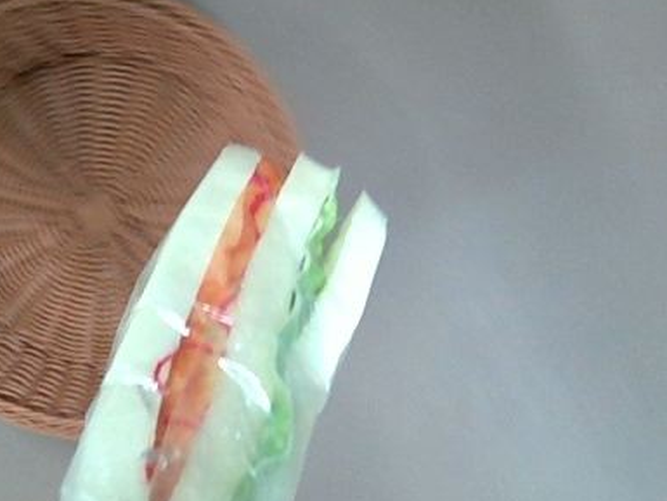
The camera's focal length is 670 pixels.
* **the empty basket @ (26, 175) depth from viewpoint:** 17.7 inches
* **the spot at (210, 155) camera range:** 17.7 inches
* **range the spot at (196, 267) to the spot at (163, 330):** 0.7 inches
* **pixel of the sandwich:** (227, 416)
